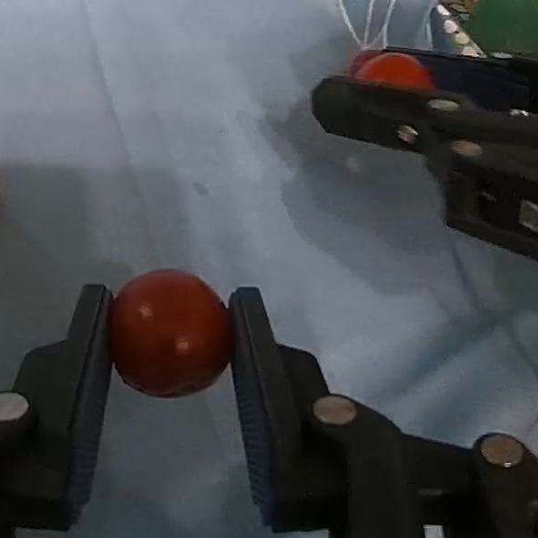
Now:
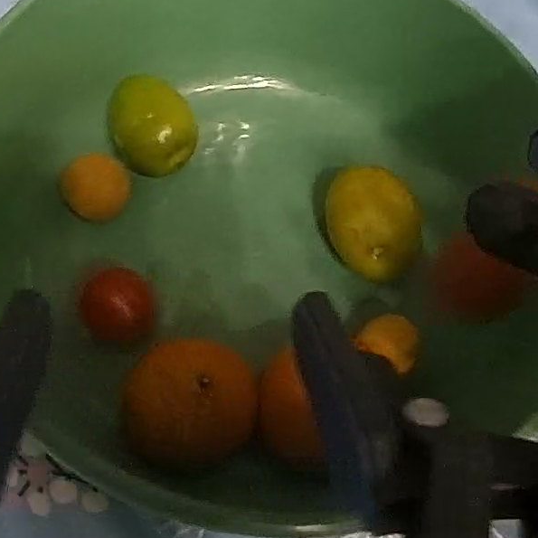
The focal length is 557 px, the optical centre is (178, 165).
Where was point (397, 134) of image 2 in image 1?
out of view
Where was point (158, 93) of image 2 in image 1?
hidden
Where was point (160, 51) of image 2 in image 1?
out of view
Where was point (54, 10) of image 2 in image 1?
out of view
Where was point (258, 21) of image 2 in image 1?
out of view
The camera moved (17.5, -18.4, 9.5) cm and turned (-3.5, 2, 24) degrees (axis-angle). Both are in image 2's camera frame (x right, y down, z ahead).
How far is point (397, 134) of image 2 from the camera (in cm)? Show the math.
Same point in image 1: out of view, so can't triangulate
Estimated depth ≈ 23.4 cm
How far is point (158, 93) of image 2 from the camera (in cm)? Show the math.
Same point in image 1: hidden, so can't triangulate
Estimated depth ≈ 22.3 cm
